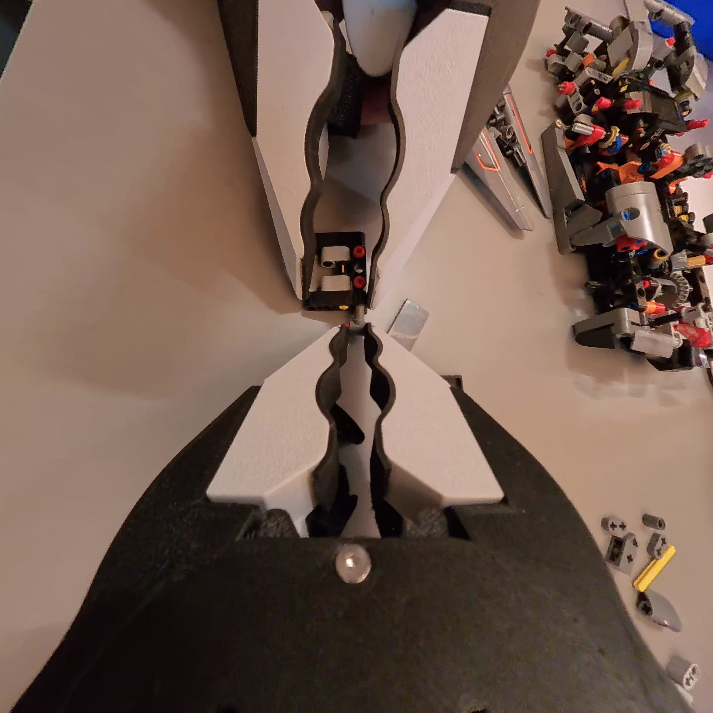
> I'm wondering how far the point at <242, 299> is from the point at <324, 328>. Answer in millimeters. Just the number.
42
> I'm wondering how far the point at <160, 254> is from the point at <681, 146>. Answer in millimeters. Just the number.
455
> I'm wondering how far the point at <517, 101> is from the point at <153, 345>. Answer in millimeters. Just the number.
303
